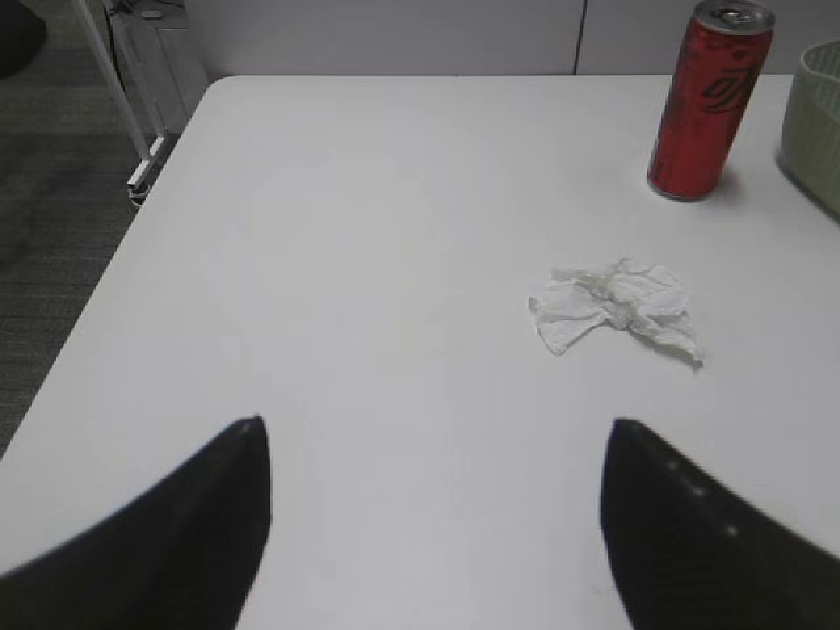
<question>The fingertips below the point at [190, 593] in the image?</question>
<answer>No.</answer>
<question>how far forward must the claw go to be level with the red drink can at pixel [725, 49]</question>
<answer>14.2 in.</answer>
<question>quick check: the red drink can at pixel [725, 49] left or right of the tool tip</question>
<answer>Right.</answer>
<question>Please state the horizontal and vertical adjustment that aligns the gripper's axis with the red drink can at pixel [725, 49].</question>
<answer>7.7 in to the right, 2.9 in up.</answer>
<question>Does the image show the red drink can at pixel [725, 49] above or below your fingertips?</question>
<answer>Above.</answer>
